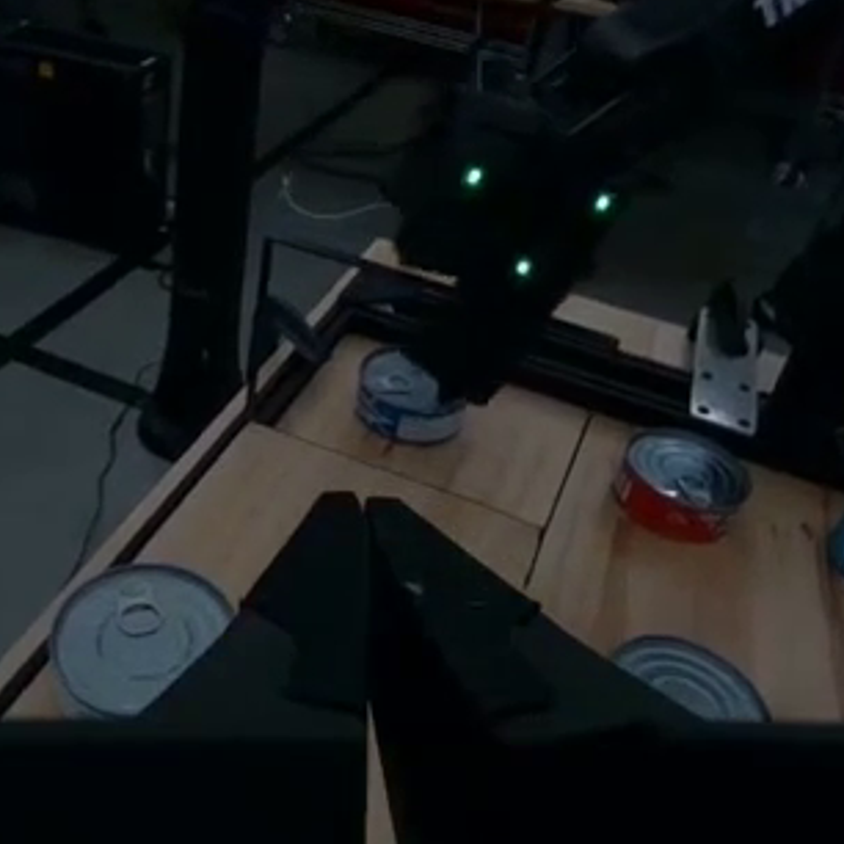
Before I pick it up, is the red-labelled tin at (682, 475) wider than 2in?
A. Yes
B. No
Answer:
A
